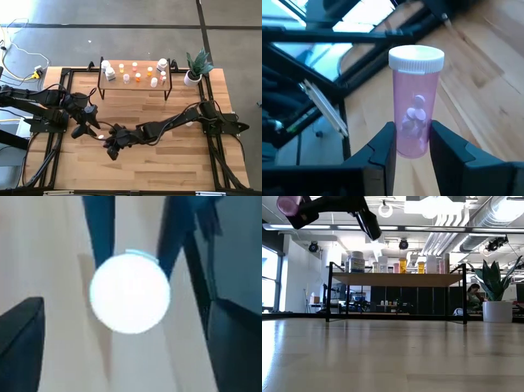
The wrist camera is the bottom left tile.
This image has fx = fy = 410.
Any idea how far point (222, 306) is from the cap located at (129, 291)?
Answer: about 3.8cm
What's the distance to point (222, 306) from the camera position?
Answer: about 10.3cm
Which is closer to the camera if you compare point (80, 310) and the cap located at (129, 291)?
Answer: the cap located at (129, 291)
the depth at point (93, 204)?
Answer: about 17.2cm
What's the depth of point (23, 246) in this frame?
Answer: about 34.7cm
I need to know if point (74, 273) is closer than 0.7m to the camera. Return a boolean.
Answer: true
